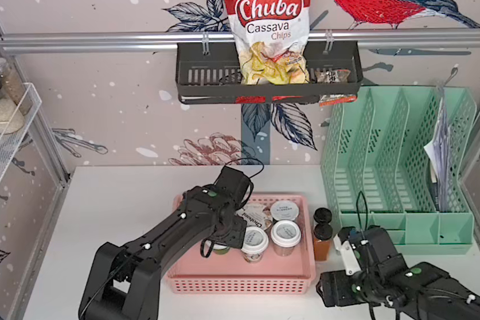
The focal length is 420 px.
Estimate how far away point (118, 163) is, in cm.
125.5
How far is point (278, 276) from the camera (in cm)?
101.5
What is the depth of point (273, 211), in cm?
105.2
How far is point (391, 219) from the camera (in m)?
1.023
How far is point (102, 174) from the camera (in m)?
1.243
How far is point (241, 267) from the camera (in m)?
1.040
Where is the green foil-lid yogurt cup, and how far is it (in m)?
(282, 210), 1.063 m
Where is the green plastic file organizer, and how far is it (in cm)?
(389, 157), 114.1 cm
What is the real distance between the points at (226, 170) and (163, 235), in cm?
24.5
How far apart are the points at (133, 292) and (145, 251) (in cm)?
6.2
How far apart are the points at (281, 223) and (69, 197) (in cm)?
62.6
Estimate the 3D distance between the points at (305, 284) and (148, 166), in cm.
61.4
